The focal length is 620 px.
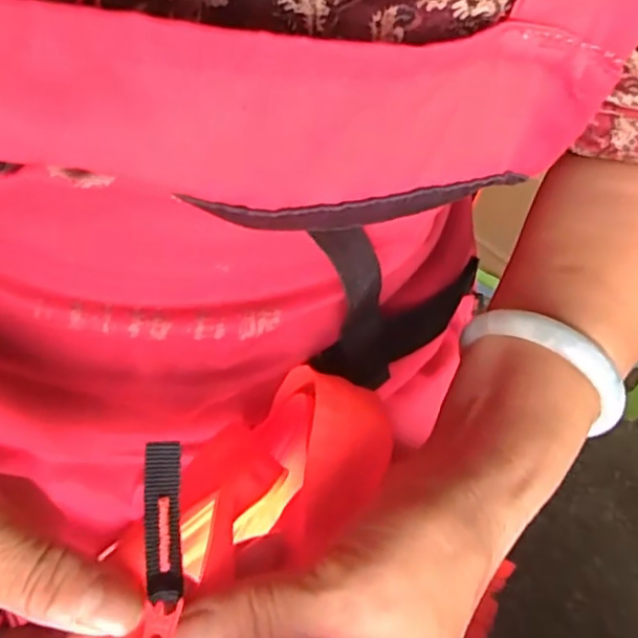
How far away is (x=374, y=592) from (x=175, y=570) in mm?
60

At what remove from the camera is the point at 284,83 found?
141mm

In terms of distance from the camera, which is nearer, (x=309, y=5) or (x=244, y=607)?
(x=309, y=5)

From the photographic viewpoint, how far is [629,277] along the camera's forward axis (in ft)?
0.851

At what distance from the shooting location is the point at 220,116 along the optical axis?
14.0cm

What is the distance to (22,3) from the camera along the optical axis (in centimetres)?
12.2

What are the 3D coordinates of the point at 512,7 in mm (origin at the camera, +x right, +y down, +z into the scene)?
(47, -76, 153)

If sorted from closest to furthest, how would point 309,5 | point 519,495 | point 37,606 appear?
point 309,5 < point 37,606 < point 519,495

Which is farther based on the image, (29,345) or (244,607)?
(29,345)

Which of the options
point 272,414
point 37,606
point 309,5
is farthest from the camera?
point 272,414

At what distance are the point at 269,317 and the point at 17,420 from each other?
0.122 metres

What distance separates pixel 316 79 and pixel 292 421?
19.9 cm

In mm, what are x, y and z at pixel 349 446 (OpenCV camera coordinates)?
(12, 50, 242)

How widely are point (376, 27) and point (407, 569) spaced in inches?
5.82

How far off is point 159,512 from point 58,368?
0.088 meters

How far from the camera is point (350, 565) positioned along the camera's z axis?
0.180m

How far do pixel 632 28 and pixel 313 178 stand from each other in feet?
0.285

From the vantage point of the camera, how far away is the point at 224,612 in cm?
18.4

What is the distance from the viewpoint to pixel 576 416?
236 mm

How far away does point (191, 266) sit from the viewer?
23.2cm

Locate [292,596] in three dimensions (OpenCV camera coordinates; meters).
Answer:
(-0.008, 0.081, 0.181)

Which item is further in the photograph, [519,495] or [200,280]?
[200,280]

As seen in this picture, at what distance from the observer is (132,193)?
7.96 inches
